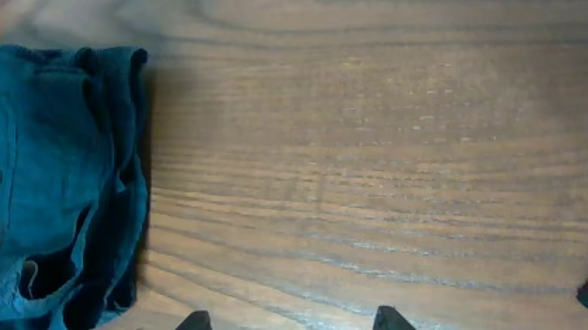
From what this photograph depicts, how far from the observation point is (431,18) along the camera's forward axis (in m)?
0.296

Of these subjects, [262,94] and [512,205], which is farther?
[262,94]

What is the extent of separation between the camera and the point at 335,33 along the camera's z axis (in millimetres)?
321

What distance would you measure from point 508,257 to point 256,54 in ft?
0.719

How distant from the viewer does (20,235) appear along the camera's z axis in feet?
1.044

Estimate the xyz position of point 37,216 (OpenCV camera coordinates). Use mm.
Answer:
(-184, 37, 322)

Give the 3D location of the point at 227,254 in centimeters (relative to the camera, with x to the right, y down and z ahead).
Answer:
(-4.8, 6.4, 32.3)

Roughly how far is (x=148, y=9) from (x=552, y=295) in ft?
1.202

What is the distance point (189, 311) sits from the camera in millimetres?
327

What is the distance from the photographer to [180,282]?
0.334 meters

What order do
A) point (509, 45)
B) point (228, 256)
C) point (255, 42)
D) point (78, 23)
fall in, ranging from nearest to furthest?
point (509, 45)
point (228, 256)
point (255, 42)
point (78, 23)

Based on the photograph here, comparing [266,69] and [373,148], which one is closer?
[373,148]

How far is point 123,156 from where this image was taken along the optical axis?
34.8cm

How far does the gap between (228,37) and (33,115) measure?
15.3cm

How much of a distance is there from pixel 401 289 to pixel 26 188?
26.6 cm

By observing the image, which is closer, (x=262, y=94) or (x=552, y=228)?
(x=552, y=228)

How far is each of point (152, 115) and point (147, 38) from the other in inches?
2.77

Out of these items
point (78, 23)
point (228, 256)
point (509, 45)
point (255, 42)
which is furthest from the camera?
point (78, 23)

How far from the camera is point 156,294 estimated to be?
1.116 feet

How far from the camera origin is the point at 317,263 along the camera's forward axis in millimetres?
297

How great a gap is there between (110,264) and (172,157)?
3.65 inches

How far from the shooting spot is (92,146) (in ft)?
1.094

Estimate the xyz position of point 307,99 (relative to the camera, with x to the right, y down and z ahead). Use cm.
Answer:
(0.9, -4.6, 32.1)
